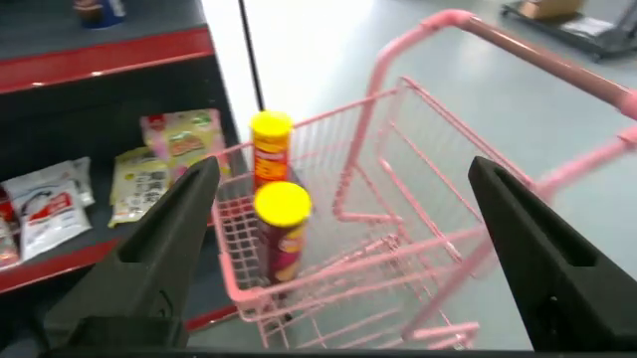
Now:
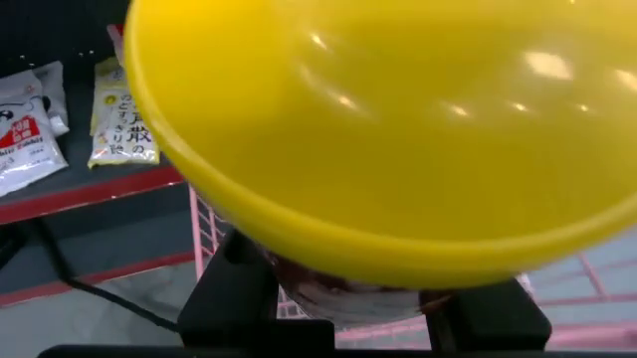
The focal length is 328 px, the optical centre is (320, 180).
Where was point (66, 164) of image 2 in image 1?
[90, 227]
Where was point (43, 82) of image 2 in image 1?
[76, 169]
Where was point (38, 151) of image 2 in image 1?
[69, 218]
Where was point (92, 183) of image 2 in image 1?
[112, 237]
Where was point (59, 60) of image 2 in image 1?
[87, 155]
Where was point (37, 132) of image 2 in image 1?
[70, 203]
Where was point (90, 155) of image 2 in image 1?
[110, 218]
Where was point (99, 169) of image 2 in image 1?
[119, 227]
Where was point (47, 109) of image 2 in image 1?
[78, 188]
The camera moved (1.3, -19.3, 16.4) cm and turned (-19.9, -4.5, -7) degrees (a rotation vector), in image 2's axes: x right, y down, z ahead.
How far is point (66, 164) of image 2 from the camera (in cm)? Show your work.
Same point in image 1: (90, 227)
Lens distortion: small
With the camera's turn undone = (90, 227) rotated by (19.9, 4.5, 7) degrees = (124, 86)
Disparity in y = 86 - 164 = -78 px
Pixels from centre = 86 - 180 = -94 px
Depth = (focal length * move down - pixels from centre * move ahead) / disparity = (328 * (-19.3) - (-94) * 16.4) / (-78) = (-6330.4 - (-1541.6)) / (-78) = -4788.8 / (-78) = 61.4 cm
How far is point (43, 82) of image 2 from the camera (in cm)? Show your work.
Same point in image 1: (76, 169)
Lens distortion: small
With the camera's turn undone = (76, 169) rotated by (19.9, 4.5, 7) degrees = (105, 22)
Disparity in x = 105 - 43 = 62 px
Pixels from centre = 105 - 320 = -215 px
Depth = (focal length * move right - pixels from centre * move ahead) / disparity = (328 * 1.3 - (-215) * 16.4) / 62 = (426.4 - (-3526)) / 62 = 3952.4 / 62 = 63.7 cm
